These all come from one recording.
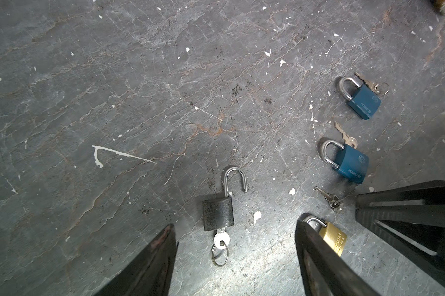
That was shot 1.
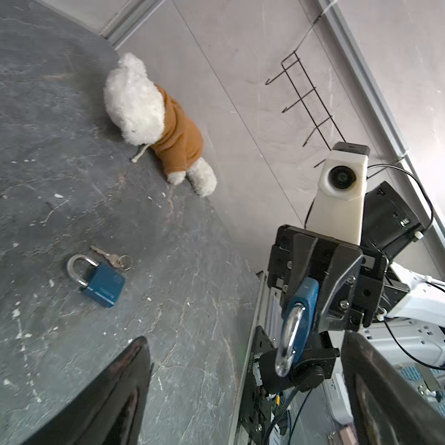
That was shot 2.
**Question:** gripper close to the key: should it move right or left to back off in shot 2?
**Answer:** Right

